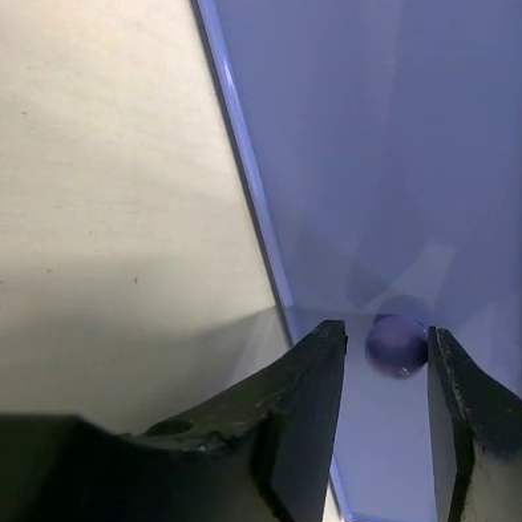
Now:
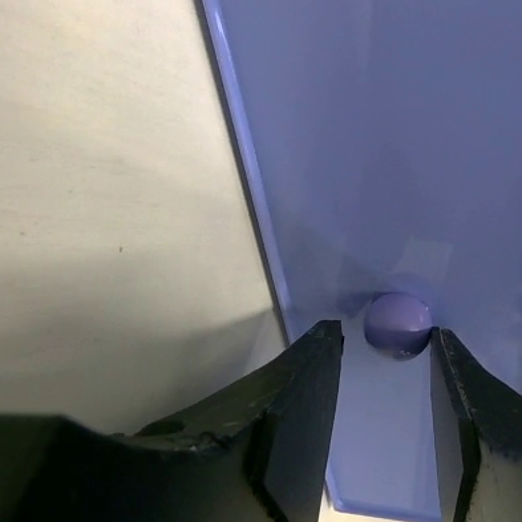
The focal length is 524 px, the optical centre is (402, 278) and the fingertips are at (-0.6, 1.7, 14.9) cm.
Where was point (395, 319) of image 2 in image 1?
[396, 338]
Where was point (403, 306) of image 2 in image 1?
[403, 326]
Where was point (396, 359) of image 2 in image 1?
[397, 377]
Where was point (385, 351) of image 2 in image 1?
[387, 370]
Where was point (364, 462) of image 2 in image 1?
[372, 479]
